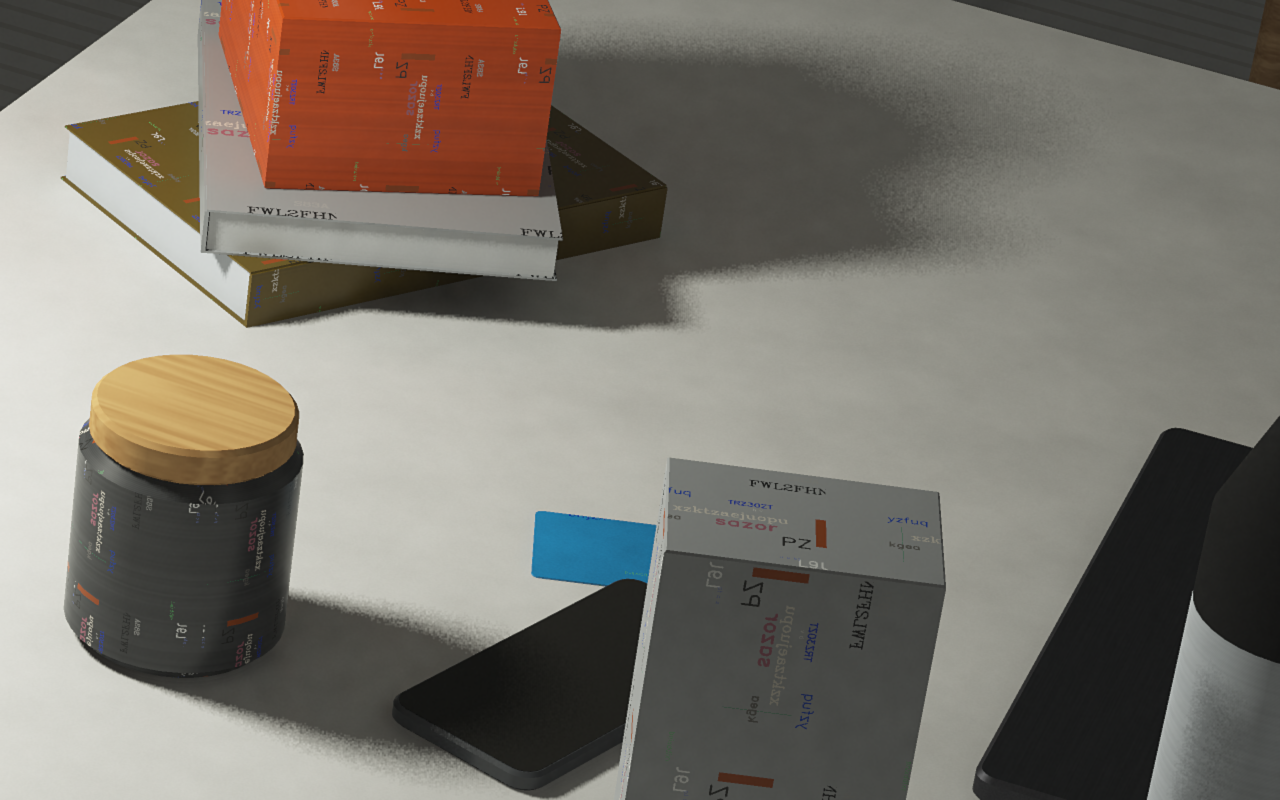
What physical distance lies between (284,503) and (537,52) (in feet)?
1.157

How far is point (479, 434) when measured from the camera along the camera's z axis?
200.9cm

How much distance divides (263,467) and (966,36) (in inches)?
30.64

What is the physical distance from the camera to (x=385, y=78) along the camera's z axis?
81.24 inches

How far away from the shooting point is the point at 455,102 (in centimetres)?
207.6

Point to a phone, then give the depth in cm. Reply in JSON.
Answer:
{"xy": [537, 692], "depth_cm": 181.7}

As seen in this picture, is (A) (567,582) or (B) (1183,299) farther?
(B) (1183,299)

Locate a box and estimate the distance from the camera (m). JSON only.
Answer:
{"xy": [395, 92], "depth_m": 2.068}

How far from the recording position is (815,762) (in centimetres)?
162.9

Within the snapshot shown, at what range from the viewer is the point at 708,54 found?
2.391 meters

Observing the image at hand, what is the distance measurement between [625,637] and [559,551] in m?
0.079

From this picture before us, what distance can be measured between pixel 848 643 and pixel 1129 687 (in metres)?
0.295

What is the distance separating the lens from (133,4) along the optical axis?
3.921 meters

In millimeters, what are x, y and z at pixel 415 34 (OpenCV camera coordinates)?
(-97, -159, 2056)

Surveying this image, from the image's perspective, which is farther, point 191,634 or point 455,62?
point 455,62

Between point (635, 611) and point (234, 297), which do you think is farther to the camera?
point (234, 297)

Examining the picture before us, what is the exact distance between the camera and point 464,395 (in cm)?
203.8

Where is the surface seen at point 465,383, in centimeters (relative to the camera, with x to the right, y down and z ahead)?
(-7.5, -0.7, 204.7)

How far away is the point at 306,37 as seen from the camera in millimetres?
2046
